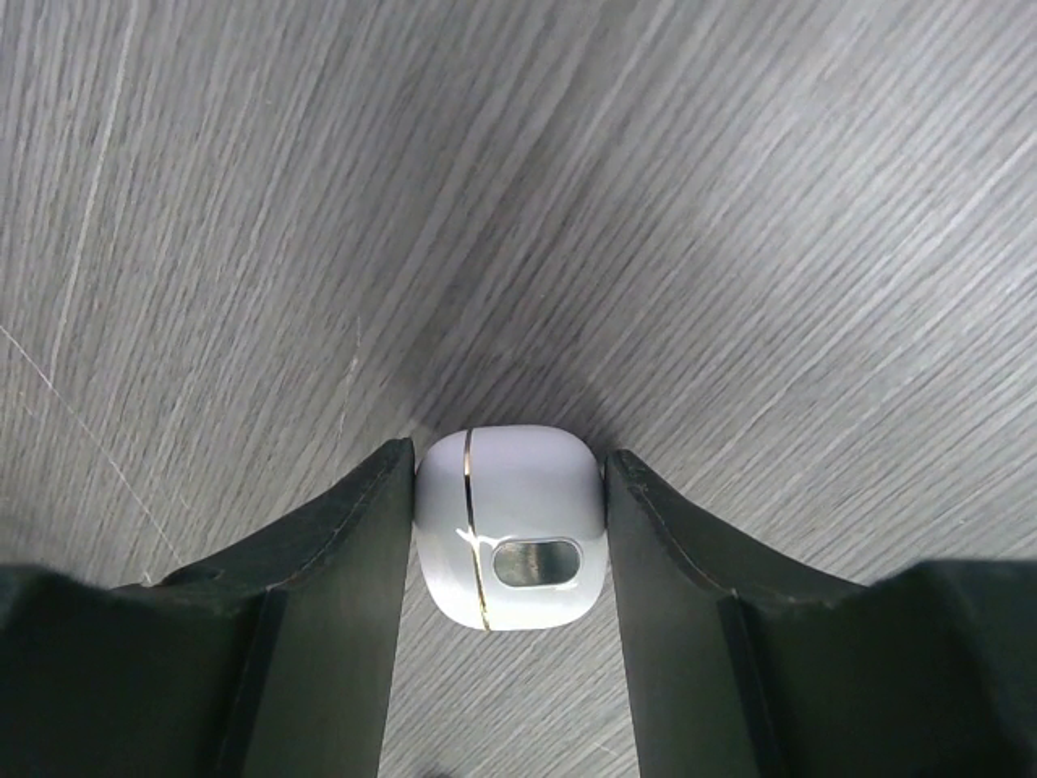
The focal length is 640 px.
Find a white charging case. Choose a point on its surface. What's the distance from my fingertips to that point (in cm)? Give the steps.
Where the fingertips would meet: at (509, 465), depth ≈ 14.9 cm
White charging case: at (511, 527), depth ≈ 13.6 cm
Ahead = object depth - fingertip depth = 13.6 - 14.9 = -1.3 cm
Right of the fingertips ≈ 0.1 cm
Down from the fingertips ≈ 1.2 cm
Distance = √(ahead² + right² + down²) = √((-1.3)² + 0.1² + 1.2²) = 1.8 cm
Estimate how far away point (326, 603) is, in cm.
7.8
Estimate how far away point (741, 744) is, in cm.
6.4
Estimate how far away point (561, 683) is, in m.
0.19
